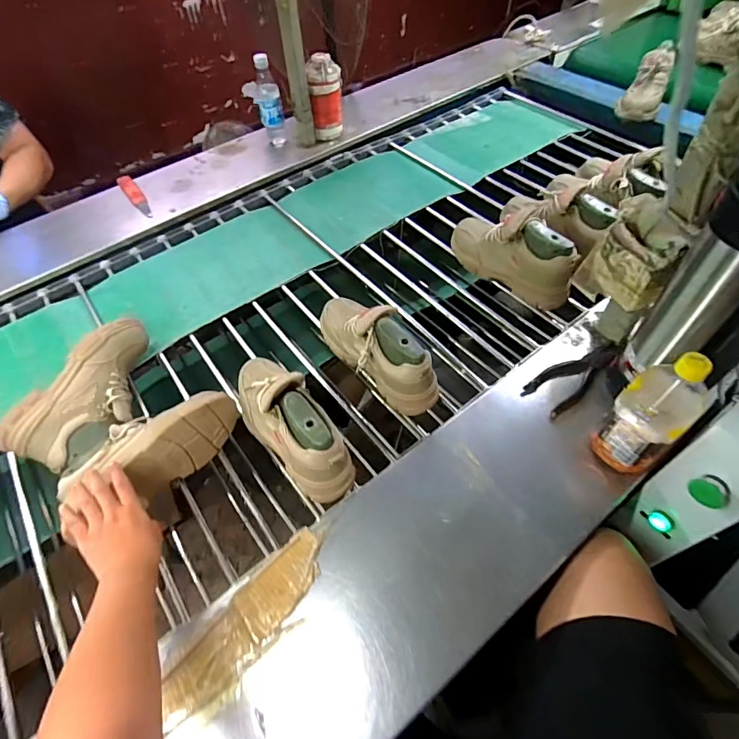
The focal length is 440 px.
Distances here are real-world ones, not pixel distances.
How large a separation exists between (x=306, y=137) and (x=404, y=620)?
4.116 feet

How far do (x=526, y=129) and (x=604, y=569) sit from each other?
4.392ft

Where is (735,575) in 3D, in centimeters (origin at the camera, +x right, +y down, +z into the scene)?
(64.7, 36.5, 78.2)

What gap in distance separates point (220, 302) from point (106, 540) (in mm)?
535

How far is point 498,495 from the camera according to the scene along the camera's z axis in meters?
0.623

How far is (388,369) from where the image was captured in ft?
2.298

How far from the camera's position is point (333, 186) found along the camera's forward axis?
4.072ft

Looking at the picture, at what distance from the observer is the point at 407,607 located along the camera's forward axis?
539mm

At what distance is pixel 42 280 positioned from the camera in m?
1.046

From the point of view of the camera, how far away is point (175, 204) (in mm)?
1159

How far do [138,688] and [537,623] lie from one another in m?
0.487

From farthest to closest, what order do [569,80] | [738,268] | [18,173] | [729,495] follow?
1. [569,80]
2. [18,173]
3. [729,495]
4. [738,268]

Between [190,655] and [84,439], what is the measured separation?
1.277ft

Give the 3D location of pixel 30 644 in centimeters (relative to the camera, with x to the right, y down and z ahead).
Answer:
(-69.0, 55.9, 88.9)

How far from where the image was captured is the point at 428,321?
1366mm

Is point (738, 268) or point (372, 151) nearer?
point (738, 268)

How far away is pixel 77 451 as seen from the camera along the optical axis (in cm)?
70.2

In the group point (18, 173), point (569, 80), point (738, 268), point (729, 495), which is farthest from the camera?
point (569, 80)

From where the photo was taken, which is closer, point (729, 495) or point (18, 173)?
point (729, 495)

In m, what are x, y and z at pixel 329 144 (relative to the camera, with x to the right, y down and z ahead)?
(-0.120, -0.673, 1.310)

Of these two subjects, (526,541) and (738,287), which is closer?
(738,287)

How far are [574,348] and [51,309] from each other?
1096 millimetres

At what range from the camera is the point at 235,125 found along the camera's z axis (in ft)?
6.143
